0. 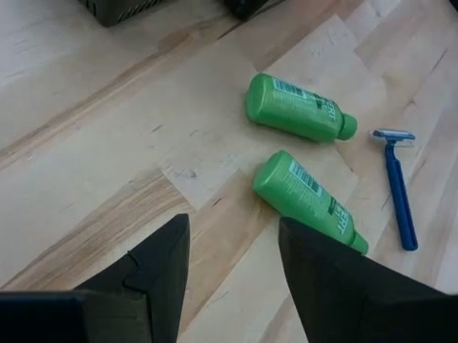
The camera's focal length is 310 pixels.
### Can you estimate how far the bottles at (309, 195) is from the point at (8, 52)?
About 20.9cm.

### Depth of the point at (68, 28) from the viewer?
About 19.5cm.

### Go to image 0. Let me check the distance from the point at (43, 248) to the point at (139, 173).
About 6.8cm.

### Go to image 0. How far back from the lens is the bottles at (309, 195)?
About 21.7cm.

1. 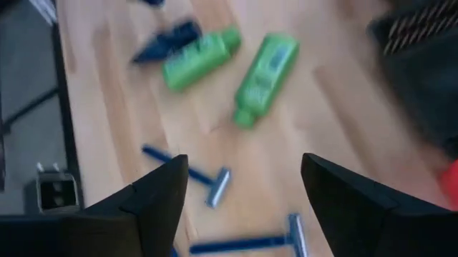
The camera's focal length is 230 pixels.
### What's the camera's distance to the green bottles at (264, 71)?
About 22.4cm.

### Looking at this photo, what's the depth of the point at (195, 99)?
About 27.6cm.

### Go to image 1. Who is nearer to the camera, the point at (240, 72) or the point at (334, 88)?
The point at (334, 88).

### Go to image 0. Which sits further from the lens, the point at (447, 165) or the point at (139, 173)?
The point at (447, 165).

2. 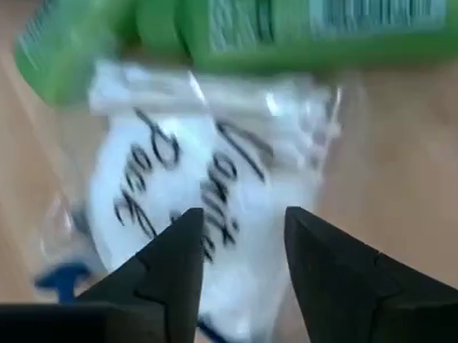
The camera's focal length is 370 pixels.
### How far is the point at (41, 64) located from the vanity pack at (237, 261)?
About 10.4cm.

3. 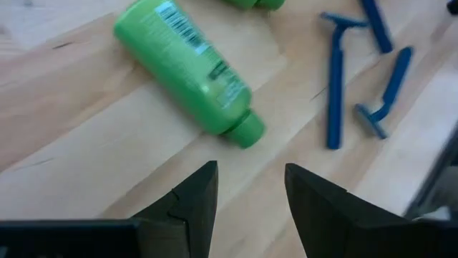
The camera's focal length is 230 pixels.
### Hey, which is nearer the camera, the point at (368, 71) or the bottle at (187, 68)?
The bottle at (187, 68).

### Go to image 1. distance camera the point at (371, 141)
About 20.6cm.

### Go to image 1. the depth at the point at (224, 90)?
About 26.5cm.

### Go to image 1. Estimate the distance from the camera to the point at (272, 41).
About 22.9cm.

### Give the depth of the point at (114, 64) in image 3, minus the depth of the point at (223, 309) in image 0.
-6.3cm.

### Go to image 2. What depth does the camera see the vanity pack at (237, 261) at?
About 11.4cm.

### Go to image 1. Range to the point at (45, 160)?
About 34.3cm.

